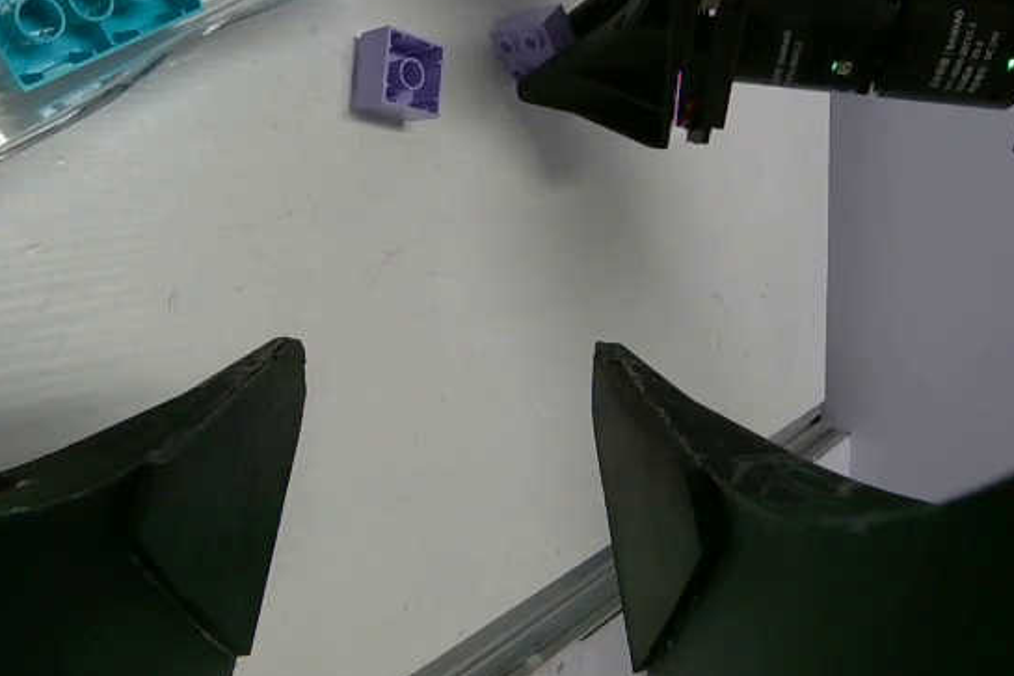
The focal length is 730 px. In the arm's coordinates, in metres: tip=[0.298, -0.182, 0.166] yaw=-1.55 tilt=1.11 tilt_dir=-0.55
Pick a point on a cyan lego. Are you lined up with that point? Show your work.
Cyan lego: at (41, 15)
Going straight down, the gripper lands at: (138, 315)
Gap right in the picture ≈ -0.036 m
Gap up in the picture ≈ 0.091 m
Picture right, in the arm's axes = (cos(yaw), sin(yaw)) = (cos(-1.55), sin(-1.55)) = (0.021, -1.000)
Picture up, in the arm's axes = (-sin(yaw), cos(yaw)) = (1.000, 0.021)
Move = gap right × picture right + gap up × picture up = -0.036 × (0.021, -1.000) + 0.091 × (1.000, 0.021) = (0.090, 0.038) m
New position = tip + move = (0.298, -0.182) + (0.090, 0.038) = (0.388, -0.144) m
Distance to move = √(0.090² + 0.038²) = 0.098 m
Lined up (within 0.02 m)? 0.098 ≥ 0.02, so no
